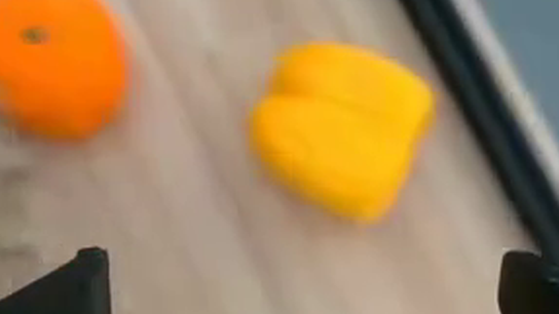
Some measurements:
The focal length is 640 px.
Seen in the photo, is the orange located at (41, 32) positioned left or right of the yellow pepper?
left

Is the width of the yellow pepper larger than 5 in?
no

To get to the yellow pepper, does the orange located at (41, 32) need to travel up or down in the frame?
down

